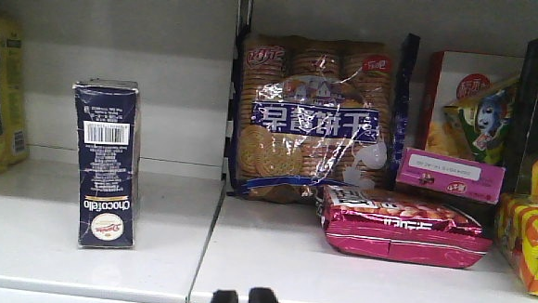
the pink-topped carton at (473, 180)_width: 3 centimeters
